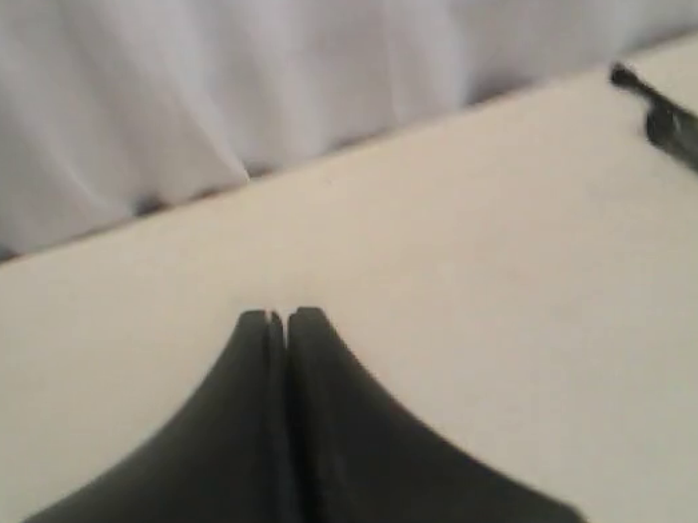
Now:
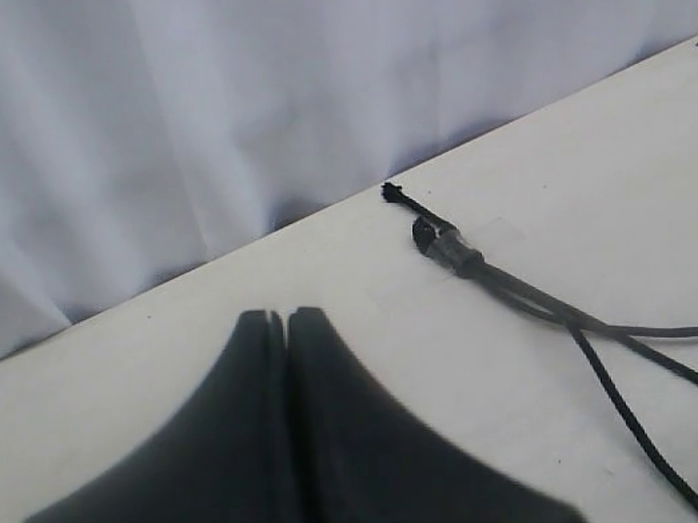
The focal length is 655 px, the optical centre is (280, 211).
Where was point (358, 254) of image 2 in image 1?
[569, 141]
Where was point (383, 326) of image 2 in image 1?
[593, 223]
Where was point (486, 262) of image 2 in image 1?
out of view
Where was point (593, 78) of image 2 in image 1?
out of view
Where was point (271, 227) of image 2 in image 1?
[468, 103]
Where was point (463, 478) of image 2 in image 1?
on the gripper
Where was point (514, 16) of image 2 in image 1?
out of view
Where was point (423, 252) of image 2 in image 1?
[655, 143]
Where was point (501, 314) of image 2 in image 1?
out of view
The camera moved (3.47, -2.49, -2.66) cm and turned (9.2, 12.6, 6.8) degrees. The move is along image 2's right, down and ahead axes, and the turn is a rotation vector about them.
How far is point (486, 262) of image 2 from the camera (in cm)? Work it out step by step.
In image 1: out of view, so can't triangulate
Depth by eye ≈ 53.9 cm
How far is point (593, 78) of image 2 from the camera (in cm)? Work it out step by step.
In image 1: out of view, so can't triangulate
Depth by eye ≈ 69.8 cm
